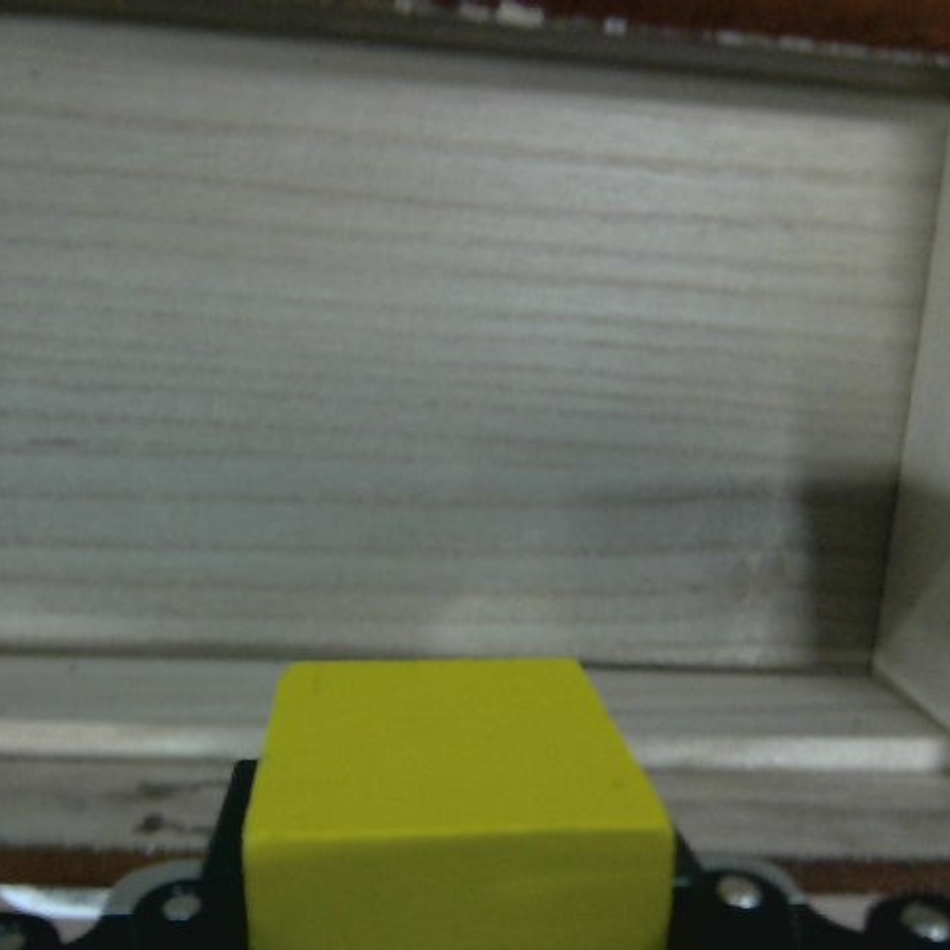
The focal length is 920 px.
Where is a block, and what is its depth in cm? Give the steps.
Pixel: (454, 802)
Endpoints: (250, 804), (660, 804)
Size in pixels = 660 - 250 = 410 px
Physical size ≈ 5.3 cm
Depth = focal length · physical size / size in pixels = 920 · 5.3 / 410 = 11.9 cm
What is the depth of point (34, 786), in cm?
20.6
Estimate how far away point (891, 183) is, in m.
0.230
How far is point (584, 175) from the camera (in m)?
0.225
